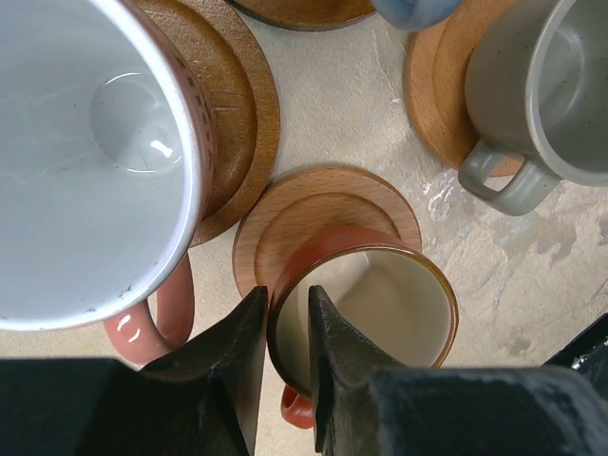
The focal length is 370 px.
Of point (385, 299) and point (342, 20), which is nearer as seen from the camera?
point (342, 20)

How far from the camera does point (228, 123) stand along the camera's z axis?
0.480 feet

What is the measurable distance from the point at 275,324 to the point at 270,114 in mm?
80

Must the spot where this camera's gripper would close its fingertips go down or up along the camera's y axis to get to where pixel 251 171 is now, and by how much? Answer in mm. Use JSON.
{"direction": "up", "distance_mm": 49}

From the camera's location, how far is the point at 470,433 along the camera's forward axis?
3.0cm

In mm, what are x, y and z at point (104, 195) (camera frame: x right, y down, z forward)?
(-67, -12, 121)

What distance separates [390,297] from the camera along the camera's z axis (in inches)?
6.28

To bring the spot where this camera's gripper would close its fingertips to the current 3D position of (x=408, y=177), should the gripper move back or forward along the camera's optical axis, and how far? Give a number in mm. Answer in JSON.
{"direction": "forward", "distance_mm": 22}

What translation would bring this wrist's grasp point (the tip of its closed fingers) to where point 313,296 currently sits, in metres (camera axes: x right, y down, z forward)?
(0.010, -0.002, -0.022)

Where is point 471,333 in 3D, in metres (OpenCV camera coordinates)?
(0.091, 0.057, 0.205)

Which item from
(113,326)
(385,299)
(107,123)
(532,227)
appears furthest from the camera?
(532,227)

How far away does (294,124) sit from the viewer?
0.515 feet

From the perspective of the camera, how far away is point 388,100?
15.8 cm

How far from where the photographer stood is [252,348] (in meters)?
0.104

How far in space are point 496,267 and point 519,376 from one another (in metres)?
0.178

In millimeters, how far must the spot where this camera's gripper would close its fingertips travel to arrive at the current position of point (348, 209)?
47

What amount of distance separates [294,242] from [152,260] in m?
0.098

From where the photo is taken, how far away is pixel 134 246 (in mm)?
87

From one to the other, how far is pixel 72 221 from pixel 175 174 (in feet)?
0.158

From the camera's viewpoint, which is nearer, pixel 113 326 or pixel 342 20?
pixel 113 326

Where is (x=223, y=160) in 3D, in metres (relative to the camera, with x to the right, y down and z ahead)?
(-0.035, -0.029, 0.150)

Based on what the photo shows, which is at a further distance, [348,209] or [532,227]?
[532,227]

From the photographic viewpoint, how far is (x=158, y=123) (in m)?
0.140

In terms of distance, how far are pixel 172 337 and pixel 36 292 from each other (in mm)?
40

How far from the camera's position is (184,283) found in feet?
0.403

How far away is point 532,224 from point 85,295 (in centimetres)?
19.5

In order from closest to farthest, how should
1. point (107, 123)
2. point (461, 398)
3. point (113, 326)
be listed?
point (461, 398), point (113, 326), point (107, 123)
